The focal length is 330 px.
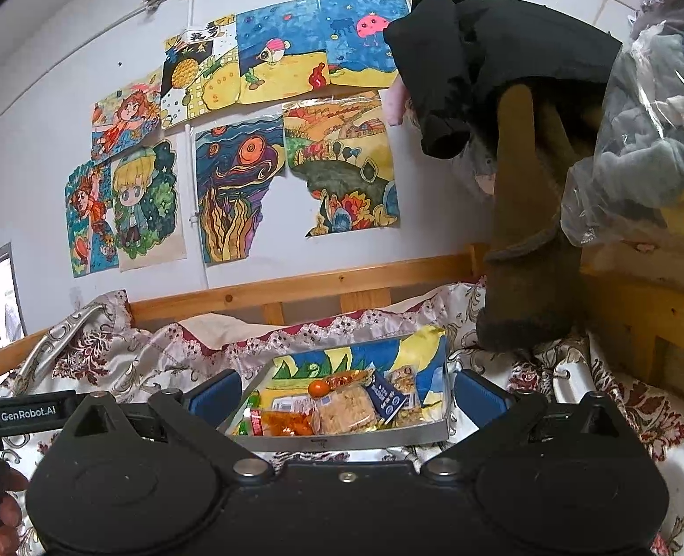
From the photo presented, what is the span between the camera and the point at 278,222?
824 millimetres

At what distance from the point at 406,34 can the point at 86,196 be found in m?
1.04

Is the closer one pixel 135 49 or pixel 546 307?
pixel 546 307

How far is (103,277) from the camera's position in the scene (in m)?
0.86

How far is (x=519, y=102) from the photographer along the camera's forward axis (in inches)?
13.01

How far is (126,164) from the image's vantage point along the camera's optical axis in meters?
0.81

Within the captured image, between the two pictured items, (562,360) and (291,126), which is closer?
(562,360)

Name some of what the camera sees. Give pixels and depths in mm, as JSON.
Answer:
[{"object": "drawings", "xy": [239, 164], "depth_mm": 807}, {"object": "wooden rail", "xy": [299, 284], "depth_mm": 775}, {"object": "tray", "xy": [344, 440], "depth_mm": 381}]

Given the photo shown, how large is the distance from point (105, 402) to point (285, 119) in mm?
853

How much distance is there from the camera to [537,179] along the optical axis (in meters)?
0.33

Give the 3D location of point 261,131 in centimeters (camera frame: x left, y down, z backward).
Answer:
(21.2, -38.9, -79.3)

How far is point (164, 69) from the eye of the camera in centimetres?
75.7

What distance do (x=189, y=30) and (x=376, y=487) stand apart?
1.18 meters

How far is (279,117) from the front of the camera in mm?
787

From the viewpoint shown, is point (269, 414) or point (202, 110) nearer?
point (269, 414)

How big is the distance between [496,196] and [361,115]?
20.52 inches

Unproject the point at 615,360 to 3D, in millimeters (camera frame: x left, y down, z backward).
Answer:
(-330, 95, -285)

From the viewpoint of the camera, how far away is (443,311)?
630mm
